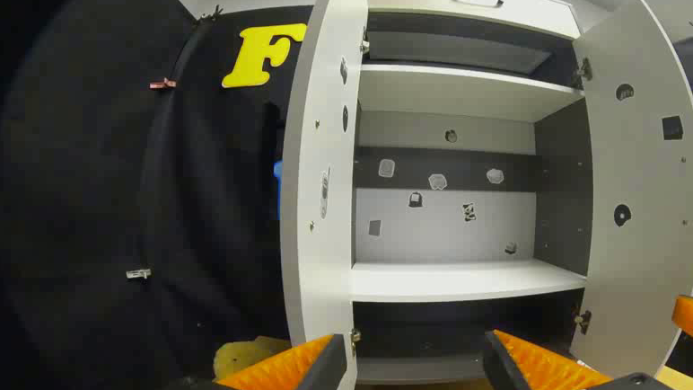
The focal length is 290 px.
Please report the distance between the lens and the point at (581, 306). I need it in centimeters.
37.6
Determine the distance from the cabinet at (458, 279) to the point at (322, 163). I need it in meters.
0.386
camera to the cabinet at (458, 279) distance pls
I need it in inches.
19.7
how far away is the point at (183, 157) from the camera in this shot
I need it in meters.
0.882
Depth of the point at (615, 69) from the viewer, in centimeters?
28.9
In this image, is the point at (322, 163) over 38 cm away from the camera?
No.
